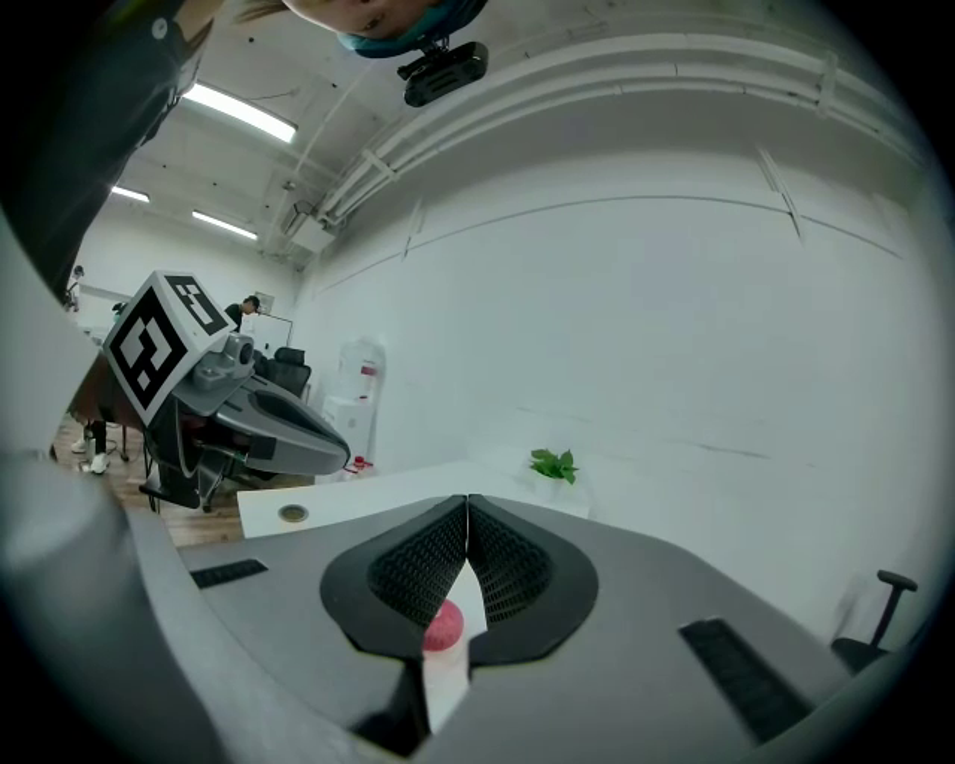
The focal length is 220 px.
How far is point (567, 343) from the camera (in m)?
0.889
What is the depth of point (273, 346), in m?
3.255
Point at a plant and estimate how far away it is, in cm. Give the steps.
Pixel: (552, 466)
Opposite edges: (532, 456), (578, 470)
Size in the image = sqrt((578 - 532)**2 + (470 - 456)**2) = 48 px
Physical size ~ 17.6 cm
Depth = focal length * physical size / size in the image = 220 * 17.6 / 48 = 80.7 cm
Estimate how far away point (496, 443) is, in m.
1.012
